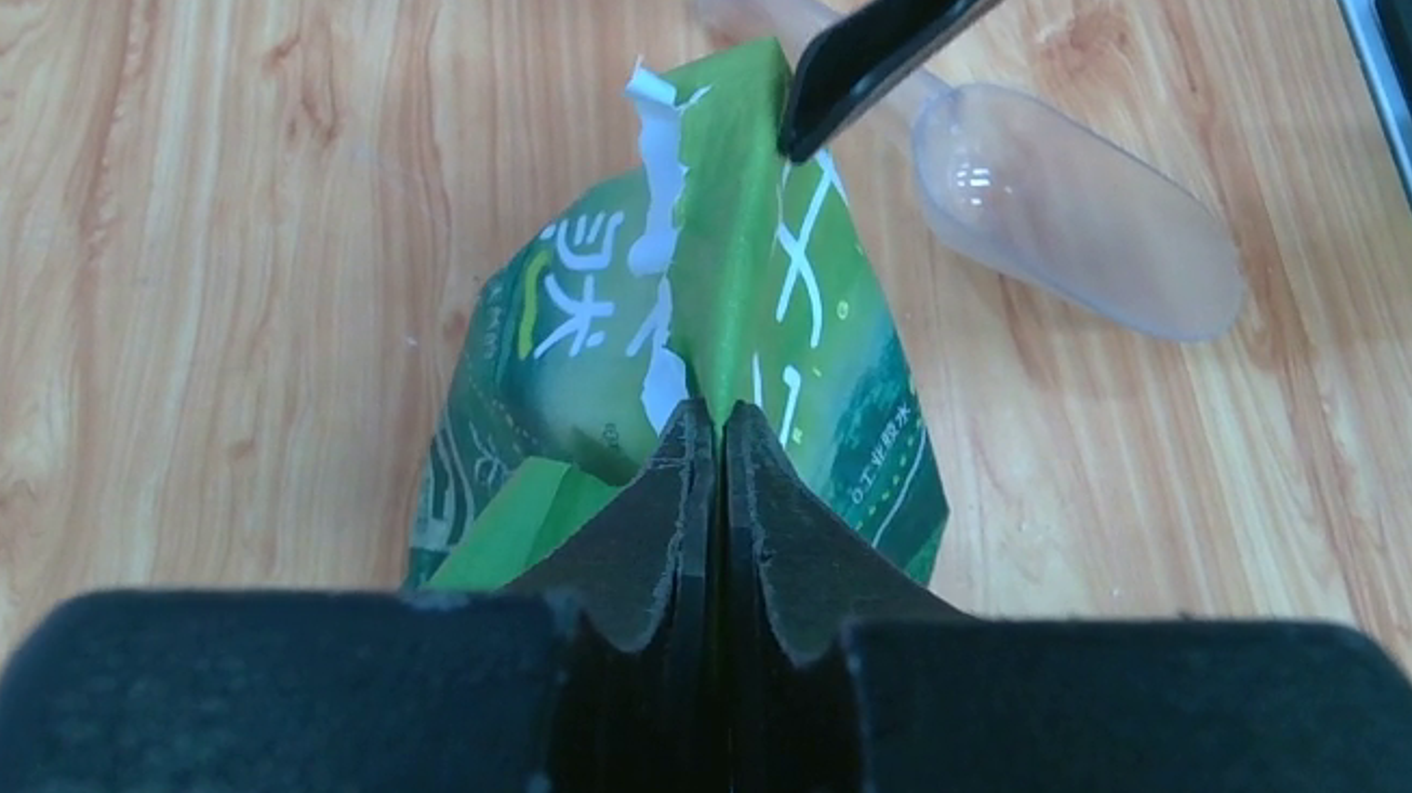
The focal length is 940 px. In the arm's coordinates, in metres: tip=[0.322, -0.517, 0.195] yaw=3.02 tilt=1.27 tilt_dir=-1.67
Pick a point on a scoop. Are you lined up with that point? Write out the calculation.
Scoop: pixel (1045, 202)
Going straight down, the gripper lands at: (739, 558)
Gap right in the picture ≈ 0.113 m
Gap up in the picture ≈ 0.130 m
Picture right, in the arm's axes = (cos(yaw), sin(yaw)) = (cos(3.02), sin(3.02)) = (-0.993, 0.121)
Picture up, in the arm's axes = (-sin(yaw), cos(yaw)) = (-0.121, -0.993)
Move = gap right * picture right + gap up * picture up = 0.113 * (-0.993, 0.121) + 0.130 * (-0.121, -0.993) = (-0.128, -0.115) m
Goal = tip + move = (0.322, -0.517) + (-0.128, -0.115) = (0.194, -0.632) m
Length of the move = sqrt((-0.128)^2 + (-0.115)^2) = 0.172 m
Lined up (within 0.02 m)? 0.172 >= 0.02, so no
